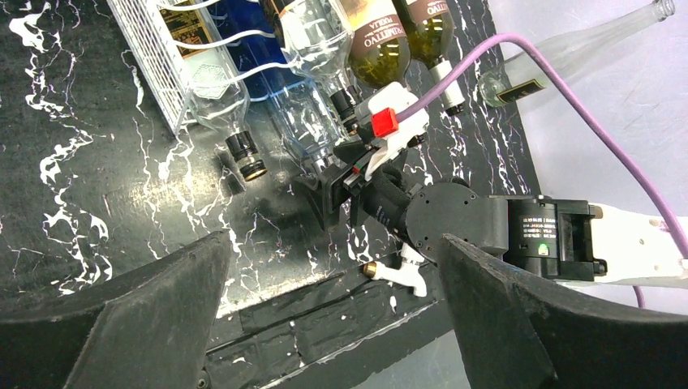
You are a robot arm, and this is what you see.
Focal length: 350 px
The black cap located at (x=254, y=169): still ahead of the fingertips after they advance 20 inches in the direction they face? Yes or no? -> no
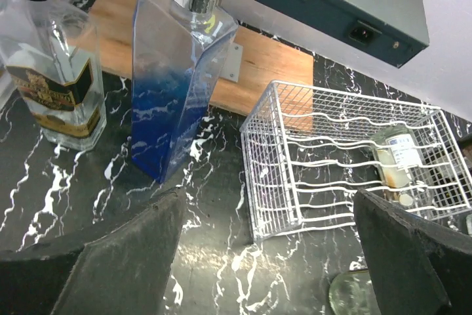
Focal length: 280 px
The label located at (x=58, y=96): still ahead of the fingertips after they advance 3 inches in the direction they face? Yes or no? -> yes
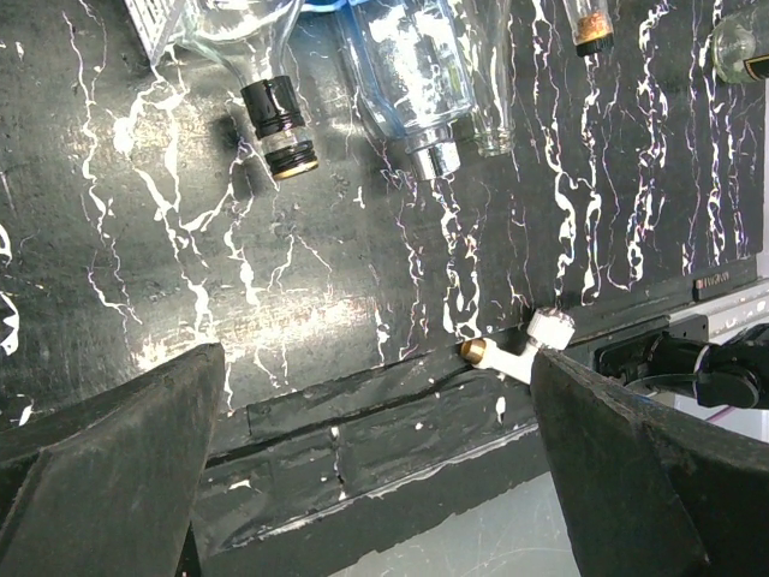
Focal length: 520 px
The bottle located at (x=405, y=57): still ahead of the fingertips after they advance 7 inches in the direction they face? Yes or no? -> yes
